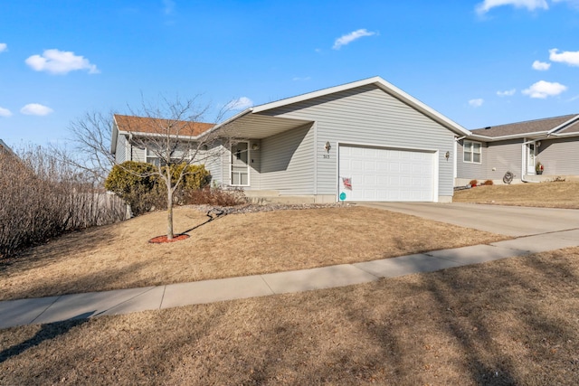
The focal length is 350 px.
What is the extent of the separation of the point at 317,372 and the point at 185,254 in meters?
4.54

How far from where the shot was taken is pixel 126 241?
827cm

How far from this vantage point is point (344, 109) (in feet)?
45.7

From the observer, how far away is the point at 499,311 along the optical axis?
12.9 ft

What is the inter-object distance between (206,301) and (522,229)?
8108 millimetres

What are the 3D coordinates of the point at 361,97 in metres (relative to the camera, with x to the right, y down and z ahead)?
(2.89, -3.85, 14.23)

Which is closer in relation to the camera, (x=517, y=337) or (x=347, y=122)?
(x=517, y=337)

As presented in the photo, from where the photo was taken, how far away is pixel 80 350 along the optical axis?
3.39 m

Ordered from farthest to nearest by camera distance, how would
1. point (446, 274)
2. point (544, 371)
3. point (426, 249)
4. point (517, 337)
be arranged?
point (426, 249) > point (446, 274) > point (517, 337) > point (544, 371)

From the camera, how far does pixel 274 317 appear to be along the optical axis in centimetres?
403

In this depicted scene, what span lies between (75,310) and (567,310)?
18.8ft

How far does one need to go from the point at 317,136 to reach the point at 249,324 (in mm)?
10214

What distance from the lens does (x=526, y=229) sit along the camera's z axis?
348 inches

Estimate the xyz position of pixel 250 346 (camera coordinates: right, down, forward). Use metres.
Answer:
(-0.38, 1.48, 3.42)

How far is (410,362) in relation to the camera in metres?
3.06

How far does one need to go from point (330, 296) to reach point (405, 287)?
1.07 metres

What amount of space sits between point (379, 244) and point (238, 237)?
3.05 meters

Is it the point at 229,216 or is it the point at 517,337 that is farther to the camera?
the point at 229,216

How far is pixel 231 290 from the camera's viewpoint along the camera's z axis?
16.4ft

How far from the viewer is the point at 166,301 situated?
15.2 feet

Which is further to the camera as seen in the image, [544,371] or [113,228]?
[113,228]

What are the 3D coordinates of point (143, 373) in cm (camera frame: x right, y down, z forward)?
(-124, 153, 300)

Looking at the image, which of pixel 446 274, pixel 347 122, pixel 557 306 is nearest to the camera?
pixel 557 306
